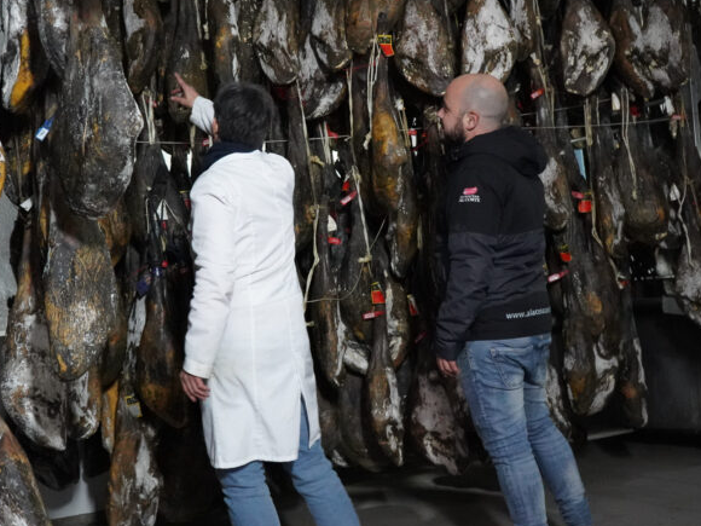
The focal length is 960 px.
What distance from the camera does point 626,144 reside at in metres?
4.57

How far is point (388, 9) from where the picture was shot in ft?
12.6

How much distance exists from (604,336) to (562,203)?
71cm

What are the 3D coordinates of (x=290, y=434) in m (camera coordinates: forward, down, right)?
(2.87, 0.51, -0.18)

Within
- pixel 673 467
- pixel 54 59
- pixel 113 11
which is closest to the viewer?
pixel 54 59

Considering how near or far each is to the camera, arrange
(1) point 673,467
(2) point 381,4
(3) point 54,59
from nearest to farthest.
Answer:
(3) point 54,59 < (2) point 381,4 < (1) point 673,467

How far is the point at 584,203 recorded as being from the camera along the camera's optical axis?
4441 millimetres

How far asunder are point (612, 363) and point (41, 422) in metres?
2.63

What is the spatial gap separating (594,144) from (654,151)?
0.43 metres

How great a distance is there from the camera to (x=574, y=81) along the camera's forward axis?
14.0 feet

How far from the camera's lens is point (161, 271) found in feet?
11.2

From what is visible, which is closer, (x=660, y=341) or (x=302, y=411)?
(x=302, y=411)

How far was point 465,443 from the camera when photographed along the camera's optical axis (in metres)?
4.20

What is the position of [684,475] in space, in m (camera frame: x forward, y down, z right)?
(4.93, 1.05, 1.65)

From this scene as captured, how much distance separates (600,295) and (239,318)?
6.86ft

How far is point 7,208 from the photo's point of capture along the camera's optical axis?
13.9 ft

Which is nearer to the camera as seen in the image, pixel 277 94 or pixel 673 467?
pixel 277 94

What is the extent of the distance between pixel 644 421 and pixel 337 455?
5.30ft

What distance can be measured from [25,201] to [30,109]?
12.1 inches

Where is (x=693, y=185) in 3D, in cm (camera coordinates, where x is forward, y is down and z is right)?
(499, -39, 172)

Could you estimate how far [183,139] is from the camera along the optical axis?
12.0ft

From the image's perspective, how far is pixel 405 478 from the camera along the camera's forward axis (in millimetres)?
5041

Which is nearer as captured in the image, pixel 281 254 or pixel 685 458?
pixel 281 254
